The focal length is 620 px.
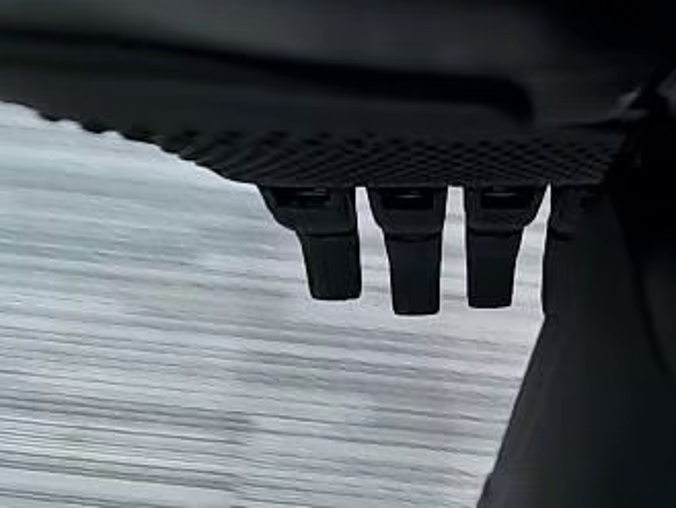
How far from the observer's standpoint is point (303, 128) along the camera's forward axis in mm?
69

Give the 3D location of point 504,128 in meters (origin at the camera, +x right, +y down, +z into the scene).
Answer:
(0.017, -0.013, 0.063)

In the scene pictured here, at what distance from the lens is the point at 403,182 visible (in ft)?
0.287

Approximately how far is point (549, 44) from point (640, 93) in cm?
1.1

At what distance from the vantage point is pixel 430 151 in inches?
2.88

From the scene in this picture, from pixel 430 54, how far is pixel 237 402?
701 millimetres

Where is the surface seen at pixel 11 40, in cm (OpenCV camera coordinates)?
(-2.8, -1.9, 6.3)

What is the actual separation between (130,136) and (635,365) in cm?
5.9

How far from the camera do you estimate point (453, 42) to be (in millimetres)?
51

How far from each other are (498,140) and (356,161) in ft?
0.065

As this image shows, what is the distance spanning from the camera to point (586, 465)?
2.47 inches

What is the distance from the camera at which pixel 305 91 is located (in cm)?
6.0

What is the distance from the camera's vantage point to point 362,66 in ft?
0.185

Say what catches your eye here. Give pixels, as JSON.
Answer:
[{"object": "grey striped floor", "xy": [33, 414]}]

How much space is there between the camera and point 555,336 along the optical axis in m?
0.070
